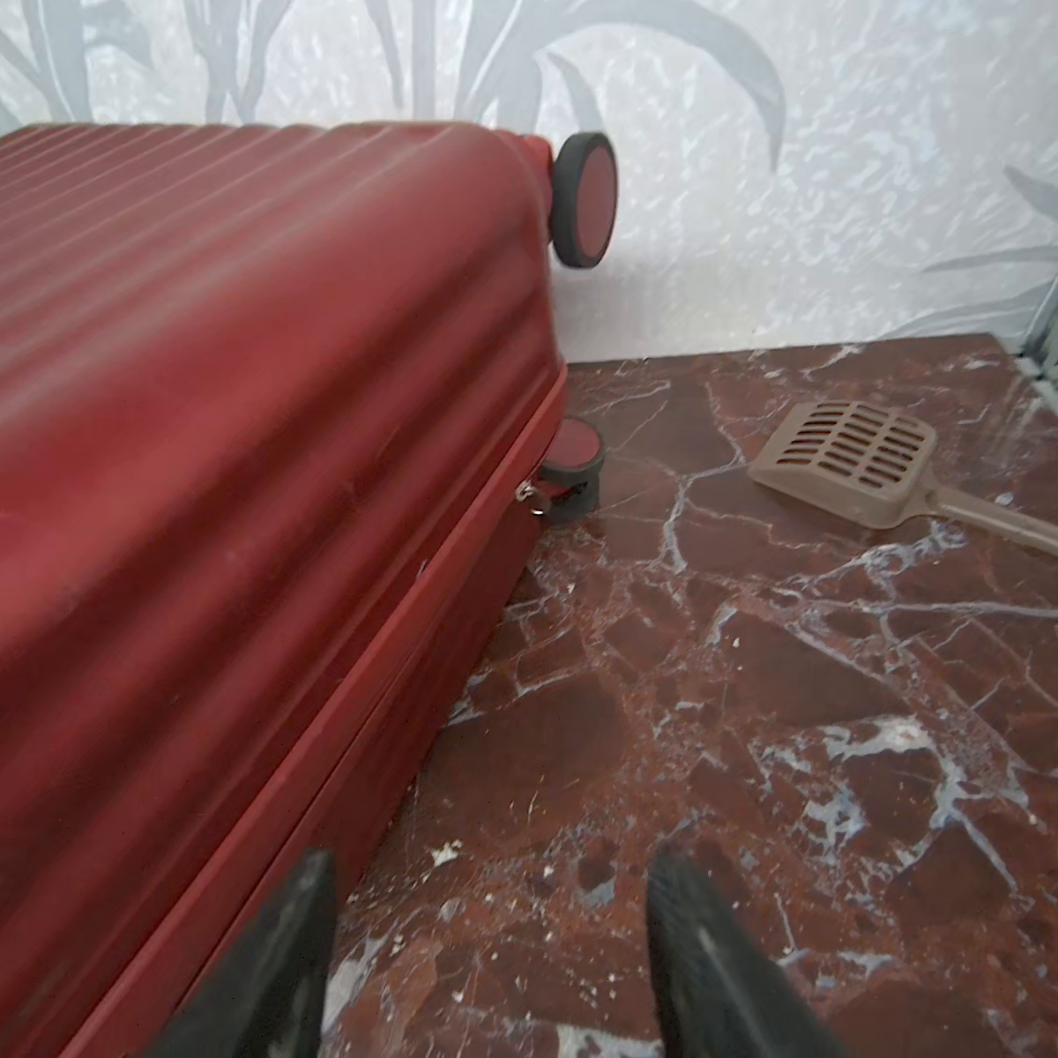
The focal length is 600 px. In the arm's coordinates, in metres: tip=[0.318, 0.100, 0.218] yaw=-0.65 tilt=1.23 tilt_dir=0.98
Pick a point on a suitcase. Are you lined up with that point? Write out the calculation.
Suitcase: at (110, 428)
Spot straight below the gripper: (571, 1036)
Offset right in the picture ≈ -0.084 m
Offset up in the picture ≈ 0.083 m
Picture right, in the arm's axes = (cos(yaw), sin(yaw)) = (cos(-0.65), sin(-0.65)) = (0.796, -0.605)
Picture up, in the arm's axes = (-sin(yaw), cos(yaw)) = (0.605, 0.796)
Move = offset right · picture right + offset up · picture up = -0.084 · (0.796, -0.605) + 0.083 · (0.605, 0.796) = (-0.017, 0.117) m
Target = tip + move = (0.318, 0.100) + (-0.017, 0.117) = (0.301, 0.217) m
Distance to move = √((-0.017)² + 0.117²) = 0.118 m
Lined up (within 0.02 m)? 0.118 ≥ 0.02, so no
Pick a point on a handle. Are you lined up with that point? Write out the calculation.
Handle: at (1027, 531)
Spot straight below the gripper: (571, 1036)
Offset right in the picture ≈ 0.297 m
Offset up in the picture ≈ 0.223 m
Picture right, in the arm's axes = (cos(yaw), sin(yaw)) = (cos(-0.65), sin(-0.65)) = (0.796, -0.605)
Picture up, in the arm's axes = (-sin(yaw), cos(yaw)) = (0.605, 0.796)
Move = offset right · picture right + offset up · picture up = 0.297 · (0.796, -0.605) + 0.223 · (0.605, 0.796) = (0.371, -0.002) m
Target = tip + move = (0.318, 0.100) + (0.371, -0.002) = (0.689, 0.098) m
Distance to move = √(0.371² + (-0.002)²) = 0.371 m
Lined up (within 0.02 m)? 0.371 ≥ 0.02, so no
